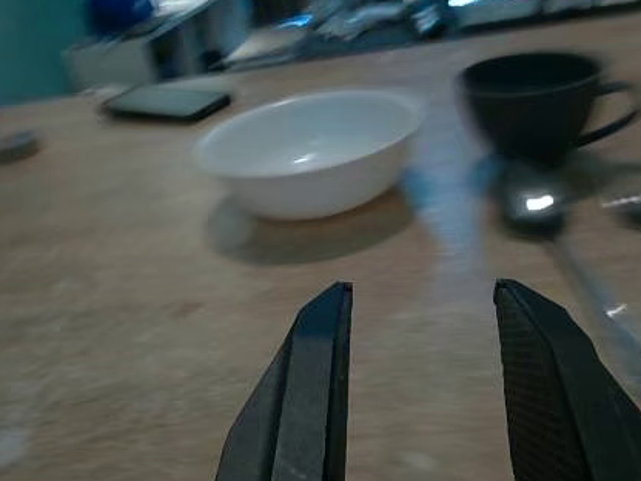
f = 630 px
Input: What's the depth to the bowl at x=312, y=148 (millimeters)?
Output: 465 millimeters
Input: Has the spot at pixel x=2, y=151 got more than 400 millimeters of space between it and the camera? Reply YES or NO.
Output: YES
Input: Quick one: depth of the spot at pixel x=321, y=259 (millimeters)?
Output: 368 millimeters
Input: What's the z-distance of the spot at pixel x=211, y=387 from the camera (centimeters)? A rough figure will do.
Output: 29 centimeters
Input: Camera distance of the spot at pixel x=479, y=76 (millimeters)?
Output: 418 millimeters
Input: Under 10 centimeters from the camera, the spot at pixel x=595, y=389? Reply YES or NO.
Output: YES
